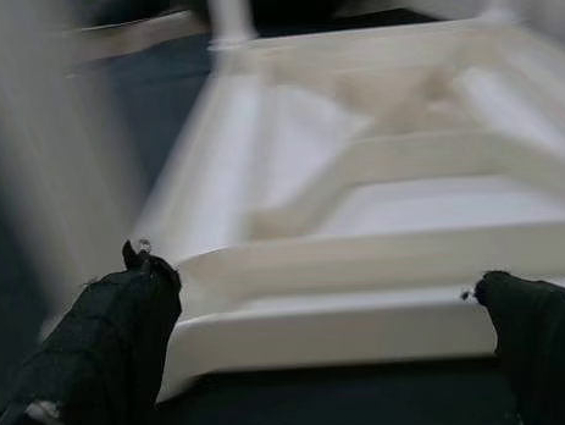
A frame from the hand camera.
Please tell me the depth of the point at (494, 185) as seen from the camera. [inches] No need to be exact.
About 12 inches.
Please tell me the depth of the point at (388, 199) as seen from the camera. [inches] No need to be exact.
About 12 inches.
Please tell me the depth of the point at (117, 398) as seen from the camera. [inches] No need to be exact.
About 3 inches.
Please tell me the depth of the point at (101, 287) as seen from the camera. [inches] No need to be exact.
About 3 inches.
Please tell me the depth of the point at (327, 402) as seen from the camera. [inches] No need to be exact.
About 8 inches.
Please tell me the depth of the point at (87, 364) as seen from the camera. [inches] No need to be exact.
About 3 inches.
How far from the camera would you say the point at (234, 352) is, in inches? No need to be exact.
About 8 inches.
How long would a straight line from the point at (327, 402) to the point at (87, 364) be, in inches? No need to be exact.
About 6 inches.
